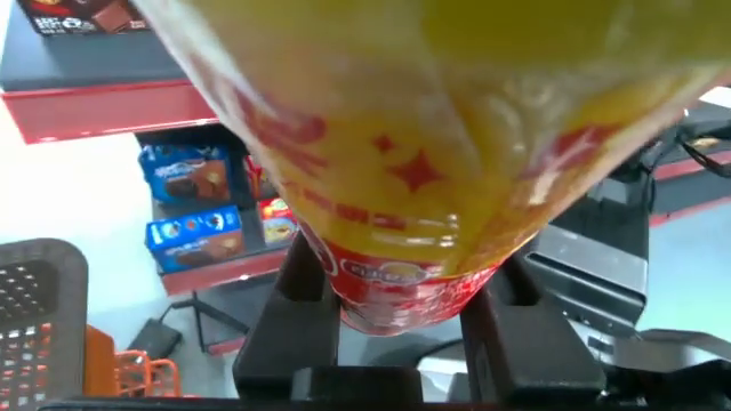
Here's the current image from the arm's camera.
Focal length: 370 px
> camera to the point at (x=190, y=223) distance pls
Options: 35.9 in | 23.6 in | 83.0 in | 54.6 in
23.6 in
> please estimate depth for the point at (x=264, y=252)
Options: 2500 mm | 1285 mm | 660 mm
660 mm
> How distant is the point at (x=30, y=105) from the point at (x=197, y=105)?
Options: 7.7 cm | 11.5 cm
11.5 cm
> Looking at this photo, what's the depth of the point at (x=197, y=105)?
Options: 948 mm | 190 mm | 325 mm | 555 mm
325 mm
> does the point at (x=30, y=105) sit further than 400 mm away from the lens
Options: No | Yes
No
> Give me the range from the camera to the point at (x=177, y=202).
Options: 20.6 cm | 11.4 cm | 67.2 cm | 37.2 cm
67.2 cm
